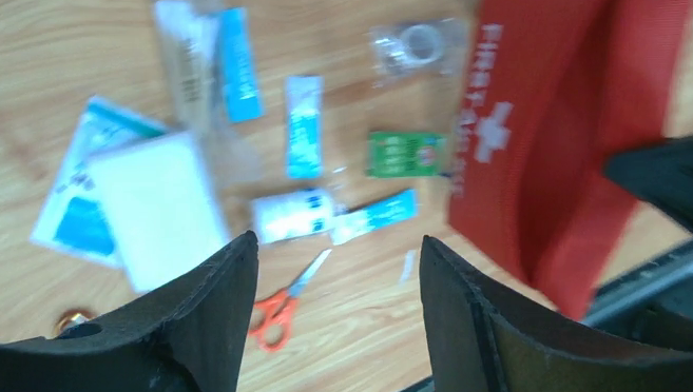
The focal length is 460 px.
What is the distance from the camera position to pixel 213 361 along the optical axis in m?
0.095

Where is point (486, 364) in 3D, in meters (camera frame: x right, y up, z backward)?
(0.025, -0.030, -0.082)

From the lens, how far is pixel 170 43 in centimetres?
28.4

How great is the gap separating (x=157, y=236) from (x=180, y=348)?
0.230 meters

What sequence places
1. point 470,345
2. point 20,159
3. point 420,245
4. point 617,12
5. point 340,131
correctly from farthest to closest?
1. point 420,245
2. point 340,131
3. point 20,159
4. point 617,12
5. point 470,345

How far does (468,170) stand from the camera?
28.7 centimetres

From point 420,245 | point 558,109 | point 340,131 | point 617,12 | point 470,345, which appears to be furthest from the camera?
point 420,245

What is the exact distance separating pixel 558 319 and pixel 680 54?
7.24 inches

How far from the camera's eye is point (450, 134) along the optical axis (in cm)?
39.0

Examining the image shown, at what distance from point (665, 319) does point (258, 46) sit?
500 millimetres

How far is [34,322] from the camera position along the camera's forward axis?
11.68 inches

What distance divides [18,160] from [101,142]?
0.161 ft

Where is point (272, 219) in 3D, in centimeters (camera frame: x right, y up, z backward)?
(-5.1, -1.6, -31.4)

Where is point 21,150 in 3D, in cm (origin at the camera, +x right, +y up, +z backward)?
(-20.2, 2.9, -27.9)

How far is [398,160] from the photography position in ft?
1.175

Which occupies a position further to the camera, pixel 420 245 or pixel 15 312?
pixel 420 245

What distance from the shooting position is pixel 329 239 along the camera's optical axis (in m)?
0.365

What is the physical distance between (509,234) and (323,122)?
6.42 inches

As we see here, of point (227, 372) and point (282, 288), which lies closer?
point (227, 372)

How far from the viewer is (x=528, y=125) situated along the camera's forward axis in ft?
0.746

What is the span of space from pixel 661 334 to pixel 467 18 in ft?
1.277

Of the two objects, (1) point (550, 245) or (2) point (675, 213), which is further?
(1) point (550, 245)

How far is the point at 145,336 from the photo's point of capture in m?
0.069
